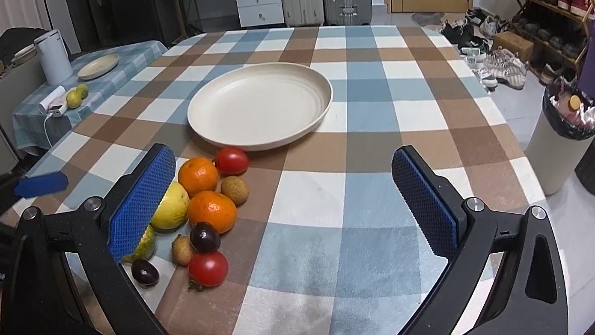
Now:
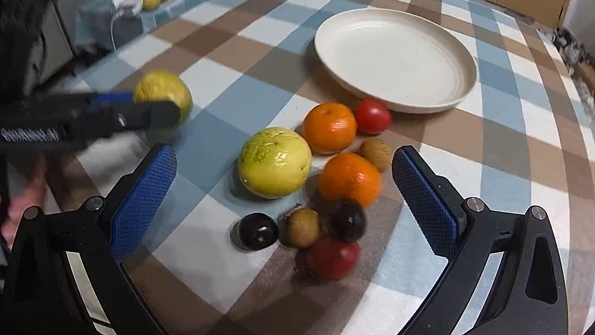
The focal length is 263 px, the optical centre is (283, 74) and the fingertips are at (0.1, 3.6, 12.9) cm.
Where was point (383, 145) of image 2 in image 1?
[235, 180]
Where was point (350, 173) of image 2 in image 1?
[201, 204]
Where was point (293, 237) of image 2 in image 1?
[179, 259]
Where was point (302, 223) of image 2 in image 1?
[179, 246]
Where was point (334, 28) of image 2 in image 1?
[205, 97]
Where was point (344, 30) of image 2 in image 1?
[214, 96]
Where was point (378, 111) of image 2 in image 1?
[235, 155]
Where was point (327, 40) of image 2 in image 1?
[198, 109]
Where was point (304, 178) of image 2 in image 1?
[183, 215]
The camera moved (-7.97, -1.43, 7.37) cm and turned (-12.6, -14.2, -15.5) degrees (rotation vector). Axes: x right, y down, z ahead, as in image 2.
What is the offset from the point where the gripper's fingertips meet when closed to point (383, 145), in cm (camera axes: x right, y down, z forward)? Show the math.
Same point in image 1: (235, 180)
Lens distortion: too large to triangulate
Depth by eye ~ 18.7 cm
Right of the camera ~ 7.7 cm
Down from the camera ~ 5.4 cm
From the fingertips = (right, down, depth) - fingertips = (7.7, 5.4, 18.7) - (0.1, 3.6, 12.9) = (7.6, 1.8, 5.8) cm
Would the fingertips close on that exact spot? no
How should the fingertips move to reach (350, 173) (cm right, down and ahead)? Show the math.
Same point in image 1: (201, 204)
Lens distortion: too large to triangulate
Depth by eye ~ 15.4 cm
Right of the camera ~ 4.2 cm
Down from the camera ~ 6.2 cm
From the fingertips = (right, down, depth) - fingertips = (4.2, 6.2, 15.4) - (0.1, 3.6, 12.9) = (4.1, 2.6, 2.5) cm
Would the fingertips close on that exact spot? no
